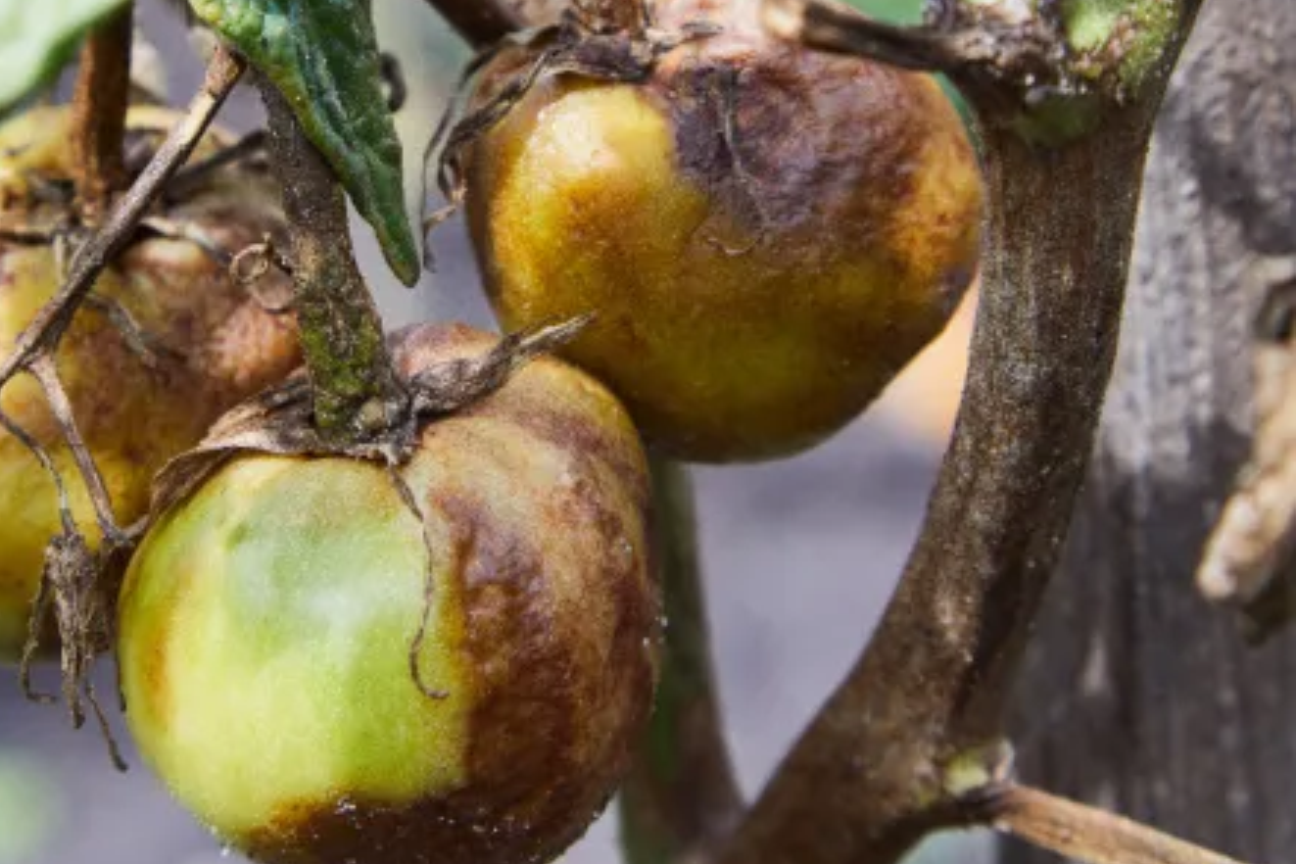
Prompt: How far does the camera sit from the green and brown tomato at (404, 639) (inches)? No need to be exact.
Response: 14

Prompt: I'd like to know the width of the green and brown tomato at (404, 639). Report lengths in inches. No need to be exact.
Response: 2

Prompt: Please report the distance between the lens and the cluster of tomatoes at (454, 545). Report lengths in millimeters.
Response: 361

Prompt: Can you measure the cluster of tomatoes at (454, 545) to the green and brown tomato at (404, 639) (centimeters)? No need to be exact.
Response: 1

